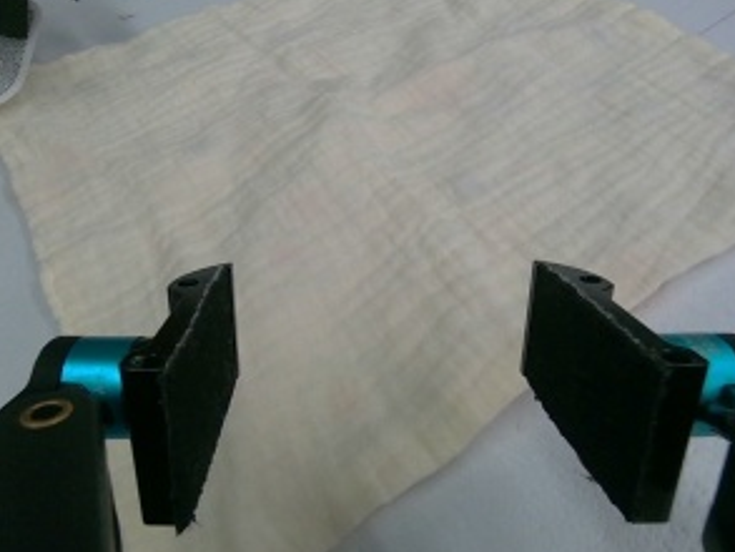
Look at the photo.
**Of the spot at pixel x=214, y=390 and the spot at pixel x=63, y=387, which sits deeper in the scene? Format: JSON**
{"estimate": "spot at pixel x=214, y=390"}

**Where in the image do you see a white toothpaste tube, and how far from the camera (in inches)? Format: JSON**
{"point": null, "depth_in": null}

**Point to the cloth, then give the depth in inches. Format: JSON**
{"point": [397, 196], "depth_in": 8.0}

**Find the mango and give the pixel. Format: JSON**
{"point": null}

